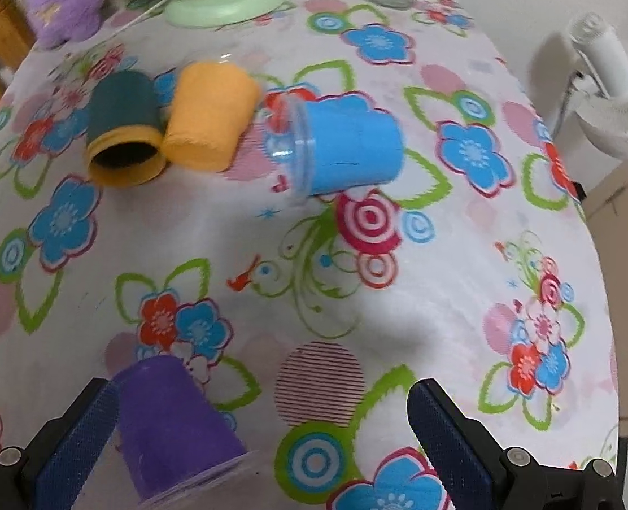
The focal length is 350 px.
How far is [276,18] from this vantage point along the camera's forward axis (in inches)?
14.27

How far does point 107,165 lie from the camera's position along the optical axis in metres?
0.251

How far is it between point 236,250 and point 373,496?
0.197m

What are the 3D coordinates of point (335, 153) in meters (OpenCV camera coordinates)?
(0.014, -0.063, 0.210)

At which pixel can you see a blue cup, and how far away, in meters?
(345, 145), 0.212 meters

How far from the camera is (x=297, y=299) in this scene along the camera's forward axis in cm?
23.3

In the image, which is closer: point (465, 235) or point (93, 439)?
point (93, 439)

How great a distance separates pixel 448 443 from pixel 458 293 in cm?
17.3

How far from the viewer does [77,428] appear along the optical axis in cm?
6.8

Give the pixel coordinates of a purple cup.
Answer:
(175, 425)

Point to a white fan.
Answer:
[627, 83]

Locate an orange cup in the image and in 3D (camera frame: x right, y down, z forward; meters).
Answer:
(209,120), at (-0.071, -0.097, 0.227)

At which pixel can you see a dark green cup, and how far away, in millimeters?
[123, 131], 217 millimeters

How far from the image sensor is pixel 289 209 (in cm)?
25.8

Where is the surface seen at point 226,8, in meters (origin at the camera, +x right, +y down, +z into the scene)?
(-0.095, -0.317, 0.350)

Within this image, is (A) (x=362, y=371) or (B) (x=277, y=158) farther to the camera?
(B) (x=277, y=158)

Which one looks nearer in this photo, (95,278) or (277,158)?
(95,278)

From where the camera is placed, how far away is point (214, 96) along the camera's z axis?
0.227 meters

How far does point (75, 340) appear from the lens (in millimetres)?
213

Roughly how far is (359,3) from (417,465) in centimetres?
52.0

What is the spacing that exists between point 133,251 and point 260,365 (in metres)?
0.131

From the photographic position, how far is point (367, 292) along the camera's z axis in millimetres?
237
